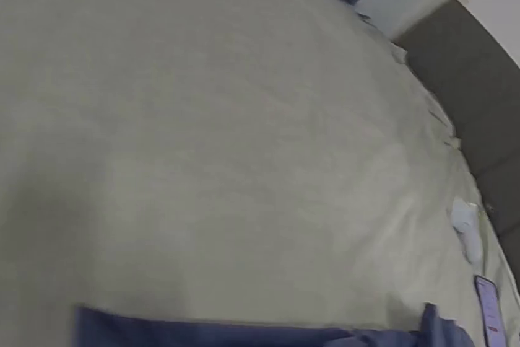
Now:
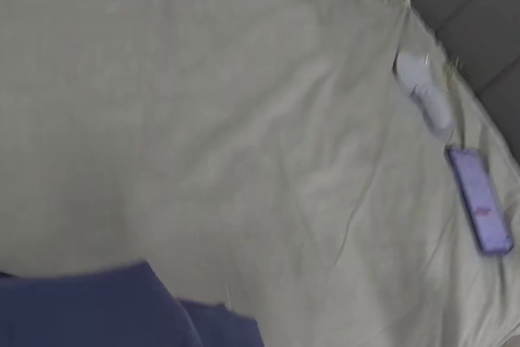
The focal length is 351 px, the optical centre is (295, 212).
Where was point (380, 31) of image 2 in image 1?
[440, 172]
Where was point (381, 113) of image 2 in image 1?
[440, 243]
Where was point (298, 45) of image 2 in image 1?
[397, 179]
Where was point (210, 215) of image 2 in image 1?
[360, 305]
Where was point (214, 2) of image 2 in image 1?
[350, 129]
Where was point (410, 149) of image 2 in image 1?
[454, 274]
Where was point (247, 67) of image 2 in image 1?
[373, 193]
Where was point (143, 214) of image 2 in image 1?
[328, 297]
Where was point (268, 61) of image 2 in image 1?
[383, 191]
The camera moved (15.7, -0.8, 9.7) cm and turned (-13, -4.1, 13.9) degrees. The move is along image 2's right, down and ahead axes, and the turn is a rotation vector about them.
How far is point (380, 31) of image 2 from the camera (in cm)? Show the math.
In image 1: (440, 172)
Lens distortion: too large to triangulate
Depth by eye: about 51.8 cm
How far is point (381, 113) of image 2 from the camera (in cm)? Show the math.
In image 1: (440, 243)
Lens distortion: too large to triangulate
Depth by eye: about 41.5 cm
